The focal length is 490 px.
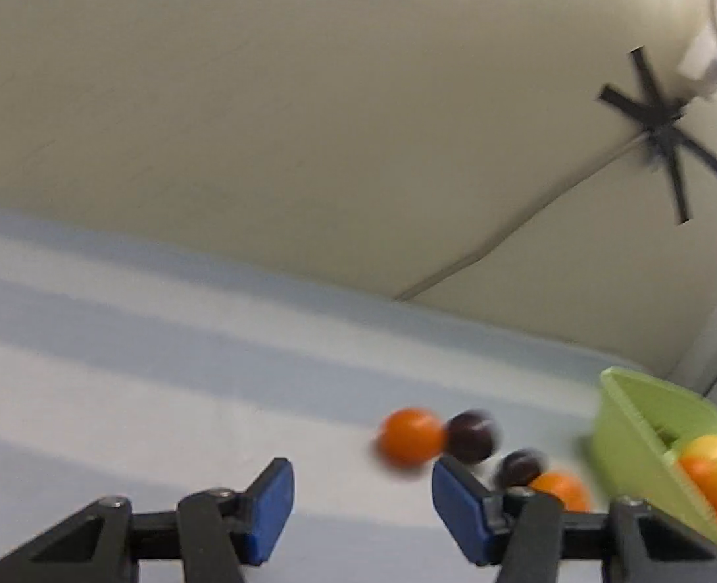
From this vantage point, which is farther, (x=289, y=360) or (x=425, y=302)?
(x=425, y=302)

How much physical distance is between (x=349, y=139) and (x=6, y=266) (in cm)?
26.0

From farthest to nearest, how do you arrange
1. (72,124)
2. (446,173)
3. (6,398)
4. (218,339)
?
(446,173) > (72,124) > (218,339) > (6,398)

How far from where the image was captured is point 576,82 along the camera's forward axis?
366 millimetres

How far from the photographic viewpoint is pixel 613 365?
0.496 meters

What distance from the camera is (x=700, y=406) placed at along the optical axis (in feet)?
1.104

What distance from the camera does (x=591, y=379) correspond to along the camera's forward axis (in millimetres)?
432

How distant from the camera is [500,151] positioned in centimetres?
38.8

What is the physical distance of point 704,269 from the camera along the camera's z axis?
49.3cm

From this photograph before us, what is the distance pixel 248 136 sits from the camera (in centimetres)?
34.7

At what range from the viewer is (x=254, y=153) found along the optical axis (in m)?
0.355

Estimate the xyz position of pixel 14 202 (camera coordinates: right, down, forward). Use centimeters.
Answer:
(-27.8, -8.2, 32.2)

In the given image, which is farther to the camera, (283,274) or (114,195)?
(283,274)

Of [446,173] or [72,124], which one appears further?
[446,173]

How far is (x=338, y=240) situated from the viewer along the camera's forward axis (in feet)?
1.324

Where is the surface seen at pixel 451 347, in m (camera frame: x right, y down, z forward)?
(0.073, 0.043, 0.379)

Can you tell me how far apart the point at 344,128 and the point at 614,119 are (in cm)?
24.7

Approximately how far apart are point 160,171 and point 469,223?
0.847ft

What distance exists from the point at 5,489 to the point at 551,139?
1.442 ft

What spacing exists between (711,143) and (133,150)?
1.815 ft

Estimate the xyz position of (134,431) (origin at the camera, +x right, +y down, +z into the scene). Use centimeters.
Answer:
(-9.5, 5.6, 18.4)

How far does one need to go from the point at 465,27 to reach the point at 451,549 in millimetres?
350

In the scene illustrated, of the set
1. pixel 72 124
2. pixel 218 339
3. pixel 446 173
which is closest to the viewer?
pixel 218 339
